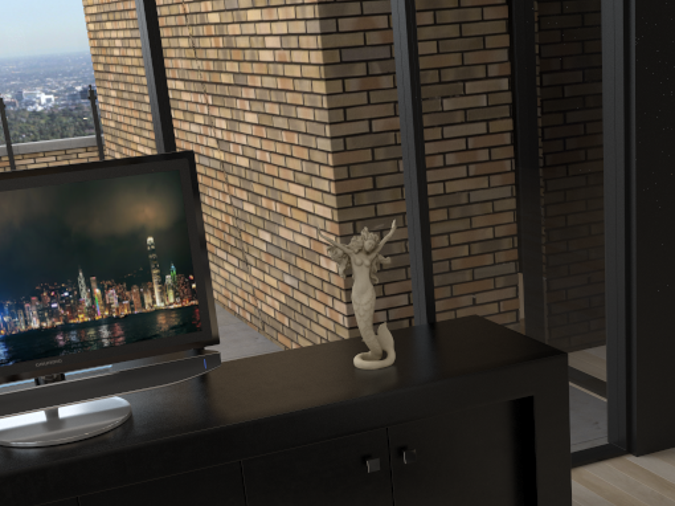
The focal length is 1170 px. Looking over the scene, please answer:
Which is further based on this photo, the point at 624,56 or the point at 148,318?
the point at 624,56

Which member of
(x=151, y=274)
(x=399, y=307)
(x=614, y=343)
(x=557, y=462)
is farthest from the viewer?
(x=614, y=343)

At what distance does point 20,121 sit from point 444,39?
4.69 ft

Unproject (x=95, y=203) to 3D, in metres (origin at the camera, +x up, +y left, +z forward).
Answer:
(0.13, 0.66, 3.32)

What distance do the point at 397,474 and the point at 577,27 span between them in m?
1.81

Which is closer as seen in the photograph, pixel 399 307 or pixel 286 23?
pixel 286 23

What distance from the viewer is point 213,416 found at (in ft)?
10.8

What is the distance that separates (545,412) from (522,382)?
141mm

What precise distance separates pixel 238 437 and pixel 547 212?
1711 millimetres

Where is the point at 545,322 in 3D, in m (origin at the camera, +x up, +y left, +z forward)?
(-0.26, -0.80, 4.48)

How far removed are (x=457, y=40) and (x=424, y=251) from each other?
722 mm

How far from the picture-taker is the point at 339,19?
401 centimetres

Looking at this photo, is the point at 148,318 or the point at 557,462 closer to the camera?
the point at 148,318

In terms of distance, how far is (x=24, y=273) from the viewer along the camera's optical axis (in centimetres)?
327

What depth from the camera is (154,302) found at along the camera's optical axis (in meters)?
3.41

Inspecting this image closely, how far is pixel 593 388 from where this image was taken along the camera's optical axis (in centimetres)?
461

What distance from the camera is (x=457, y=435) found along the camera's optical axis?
142 inches

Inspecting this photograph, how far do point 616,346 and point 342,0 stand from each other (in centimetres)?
172

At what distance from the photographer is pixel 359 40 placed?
13.3 ft

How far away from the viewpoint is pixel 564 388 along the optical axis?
361cm

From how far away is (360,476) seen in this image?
349 centimetres

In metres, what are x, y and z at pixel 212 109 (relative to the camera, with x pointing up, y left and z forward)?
(0.45, 0.39, 3.90)

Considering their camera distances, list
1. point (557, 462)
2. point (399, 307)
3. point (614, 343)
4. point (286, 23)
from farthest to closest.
point (614, 343) > point (399, 307) > point (286, 23) > point (557, 462)
